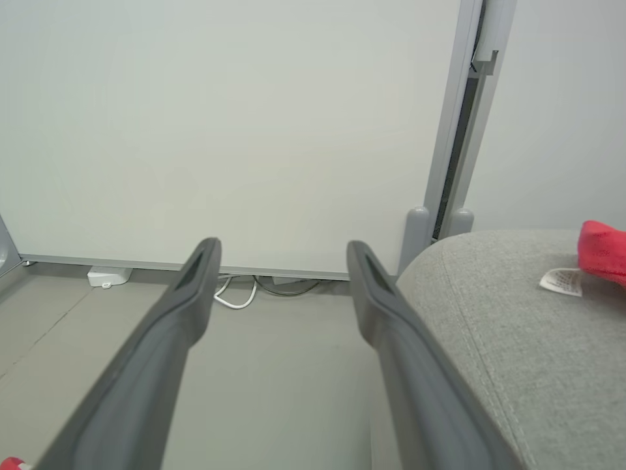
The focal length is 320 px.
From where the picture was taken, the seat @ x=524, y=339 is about 20 cm away.
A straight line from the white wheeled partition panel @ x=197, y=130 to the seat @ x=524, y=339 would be 56 cm long.
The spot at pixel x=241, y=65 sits 51 cm from the camera.
